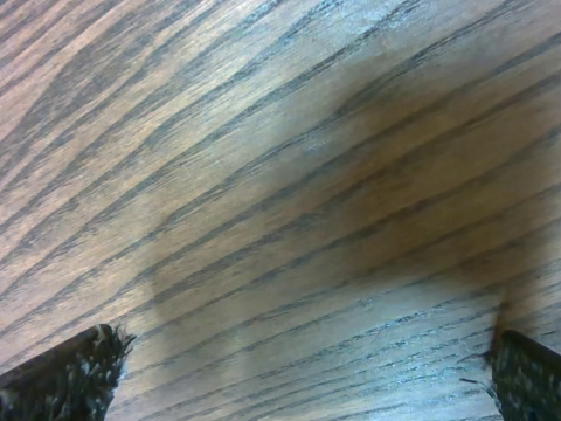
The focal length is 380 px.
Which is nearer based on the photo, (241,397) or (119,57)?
(119,57)

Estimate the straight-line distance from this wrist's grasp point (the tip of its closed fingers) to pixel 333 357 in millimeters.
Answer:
17

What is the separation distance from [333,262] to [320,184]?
0.021 meters

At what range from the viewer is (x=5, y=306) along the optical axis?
0.447 feet

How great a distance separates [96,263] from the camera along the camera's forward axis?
0.396 ft

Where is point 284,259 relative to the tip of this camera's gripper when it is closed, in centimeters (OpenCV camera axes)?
(-0.7, -2.1, 0.9)

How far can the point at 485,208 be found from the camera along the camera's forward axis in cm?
8.6

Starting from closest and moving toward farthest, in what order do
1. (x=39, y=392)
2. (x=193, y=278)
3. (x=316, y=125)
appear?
(x=39, y=392), (x=316, y=125), (x=193, y=278)

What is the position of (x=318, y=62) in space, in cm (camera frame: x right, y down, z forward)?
(0.9, -3.4, 8.8)

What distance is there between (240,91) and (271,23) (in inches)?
0.68

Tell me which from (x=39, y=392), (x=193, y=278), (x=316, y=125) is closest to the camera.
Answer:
(x=39, y=392)

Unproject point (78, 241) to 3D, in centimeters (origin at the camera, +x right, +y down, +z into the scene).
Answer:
(-6.1, 0.9, 12.0)

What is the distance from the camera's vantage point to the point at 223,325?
0.115 metres

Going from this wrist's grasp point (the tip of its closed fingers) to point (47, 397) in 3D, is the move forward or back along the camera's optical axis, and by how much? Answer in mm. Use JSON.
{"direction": "back", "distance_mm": 22}

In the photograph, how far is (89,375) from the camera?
0.085 m

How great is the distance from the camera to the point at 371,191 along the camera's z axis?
0.092m

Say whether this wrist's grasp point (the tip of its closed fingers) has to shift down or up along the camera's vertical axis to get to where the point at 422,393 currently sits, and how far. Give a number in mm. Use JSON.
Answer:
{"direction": "down", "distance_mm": 17}

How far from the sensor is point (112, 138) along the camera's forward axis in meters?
0.107

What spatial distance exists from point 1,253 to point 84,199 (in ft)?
0.131

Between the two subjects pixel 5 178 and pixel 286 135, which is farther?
pixel 5 178

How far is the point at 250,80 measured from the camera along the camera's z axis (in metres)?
0.093

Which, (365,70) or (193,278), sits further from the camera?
(193,278)

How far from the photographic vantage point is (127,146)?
0.107m

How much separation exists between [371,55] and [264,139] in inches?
1.27

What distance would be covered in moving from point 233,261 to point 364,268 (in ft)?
0.120

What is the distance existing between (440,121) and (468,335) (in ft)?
0.184

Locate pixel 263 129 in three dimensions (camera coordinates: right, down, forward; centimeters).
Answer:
(-0.4, -2.0, 9.5)
